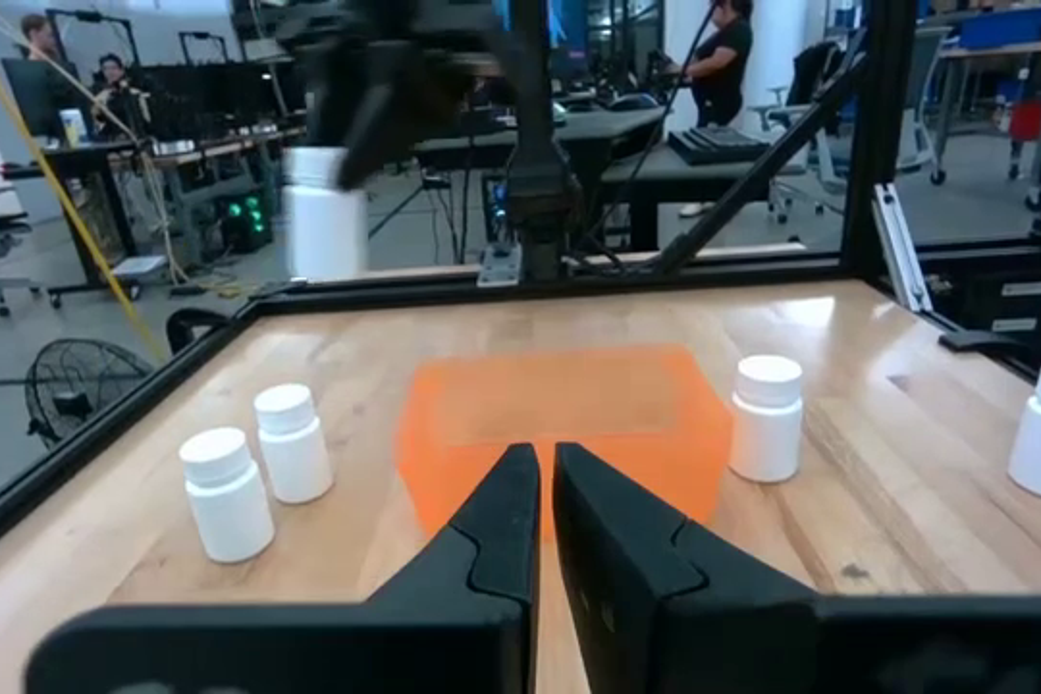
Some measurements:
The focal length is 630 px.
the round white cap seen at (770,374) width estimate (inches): 1.4
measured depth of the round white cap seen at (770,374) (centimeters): 36.8
